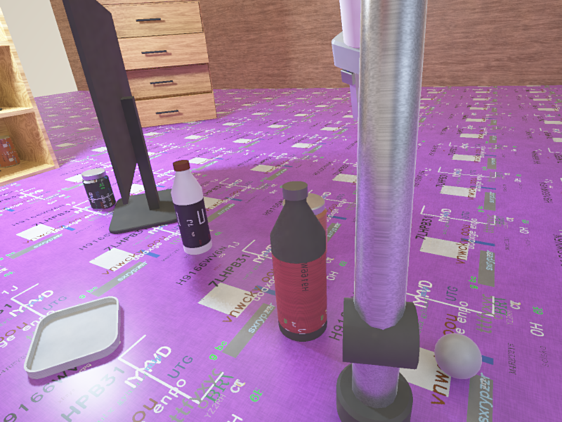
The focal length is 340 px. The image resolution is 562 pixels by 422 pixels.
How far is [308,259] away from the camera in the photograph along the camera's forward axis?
0.41 metres

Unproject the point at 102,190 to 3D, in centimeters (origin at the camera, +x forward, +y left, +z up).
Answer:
(89.5, 46.8, 5.4)

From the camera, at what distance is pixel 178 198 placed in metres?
0.63

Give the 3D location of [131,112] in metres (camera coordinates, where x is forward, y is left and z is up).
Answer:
(0.766, 0.336, 0.220)

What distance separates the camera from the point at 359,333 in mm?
298

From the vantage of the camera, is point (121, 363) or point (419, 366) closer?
point (419, 366)

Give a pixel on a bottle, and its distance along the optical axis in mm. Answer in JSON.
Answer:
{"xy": [190, 209], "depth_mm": 639}

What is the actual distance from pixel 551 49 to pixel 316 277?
2662mm

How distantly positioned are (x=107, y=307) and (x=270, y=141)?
1026 millimetres

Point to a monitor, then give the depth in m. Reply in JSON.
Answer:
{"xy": [117, 118], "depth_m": 0.672}

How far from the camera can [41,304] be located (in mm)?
575

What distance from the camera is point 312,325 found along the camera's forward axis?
45.3cm

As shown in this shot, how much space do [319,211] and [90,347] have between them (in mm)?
400

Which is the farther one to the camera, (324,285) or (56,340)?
(56,340)

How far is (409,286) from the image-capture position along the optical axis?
0.55 m

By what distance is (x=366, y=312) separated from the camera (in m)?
0.30

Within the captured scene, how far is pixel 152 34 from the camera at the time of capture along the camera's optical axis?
70.61 inches

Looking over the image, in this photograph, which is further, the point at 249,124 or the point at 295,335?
the point at 249,124

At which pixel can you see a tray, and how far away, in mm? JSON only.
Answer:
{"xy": [74, 337], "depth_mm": 496}

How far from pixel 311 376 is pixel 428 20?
2.73m
